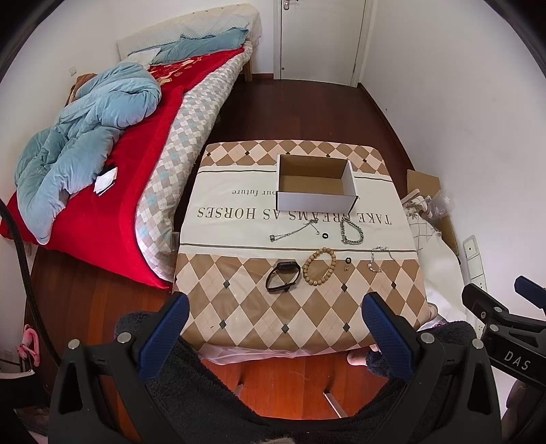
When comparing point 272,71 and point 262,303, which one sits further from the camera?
point 272,71

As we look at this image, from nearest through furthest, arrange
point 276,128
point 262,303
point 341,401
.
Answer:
point 262,303 → point 341,401 → point 276,128

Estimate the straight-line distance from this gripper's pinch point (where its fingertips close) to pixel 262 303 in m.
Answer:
0.28

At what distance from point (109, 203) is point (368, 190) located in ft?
2.38

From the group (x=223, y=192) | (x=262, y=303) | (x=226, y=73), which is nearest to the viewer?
(x=262, y=303)

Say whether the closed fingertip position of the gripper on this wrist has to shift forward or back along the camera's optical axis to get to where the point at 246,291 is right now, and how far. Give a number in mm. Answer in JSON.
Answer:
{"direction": "forward", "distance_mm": 273}

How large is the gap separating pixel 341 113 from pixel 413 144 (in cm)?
69.3

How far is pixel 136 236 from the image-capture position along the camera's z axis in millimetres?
463

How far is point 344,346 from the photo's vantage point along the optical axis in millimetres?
360

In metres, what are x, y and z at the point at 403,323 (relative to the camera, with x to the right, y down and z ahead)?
(0.059, 0.042, 0.076)

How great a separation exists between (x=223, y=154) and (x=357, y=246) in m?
0.46

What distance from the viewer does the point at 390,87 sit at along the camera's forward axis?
1.20 m

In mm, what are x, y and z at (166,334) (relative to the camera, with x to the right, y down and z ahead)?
(-50, 48, 79)

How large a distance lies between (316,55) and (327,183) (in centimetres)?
199.4

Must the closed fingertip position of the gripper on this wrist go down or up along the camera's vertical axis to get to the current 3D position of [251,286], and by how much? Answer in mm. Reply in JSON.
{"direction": "down", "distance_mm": 74}

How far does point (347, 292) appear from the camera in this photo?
15.79 inches

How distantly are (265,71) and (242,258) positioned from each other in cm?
224.0

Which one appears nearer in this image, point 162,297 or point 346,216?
point 346,216

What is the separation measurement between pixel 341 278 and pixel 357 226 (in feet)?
0.45

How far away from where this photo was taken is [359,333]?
35.8 centimetres

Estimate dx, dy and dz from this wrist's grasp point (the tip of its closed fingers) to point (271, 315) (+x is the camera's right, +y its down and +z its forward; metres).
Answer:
(-0.006, 0.126, 0.251)

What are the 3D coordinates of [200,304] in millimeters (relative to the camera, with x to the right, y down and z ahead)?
(-150, 148, 389)

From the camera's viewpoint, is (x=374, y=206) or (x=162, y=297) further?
(x=162, y=297)

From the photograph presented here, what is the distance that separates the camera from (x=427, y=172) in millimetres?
960

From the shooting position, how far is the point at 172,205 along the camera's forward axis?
1.781 feet

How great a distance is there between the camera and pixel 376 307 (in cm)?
9.4

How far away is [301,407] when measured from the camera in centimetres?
60.3
